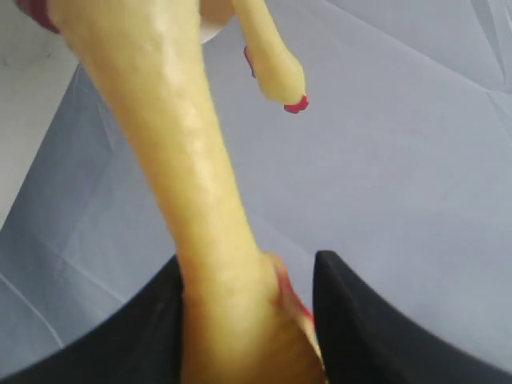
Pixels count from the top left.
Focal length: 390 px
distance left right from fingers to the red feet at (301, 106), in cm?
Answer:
4.4cm to the right
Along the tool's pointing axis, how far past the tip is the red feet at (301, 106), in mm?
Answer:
about 244mm
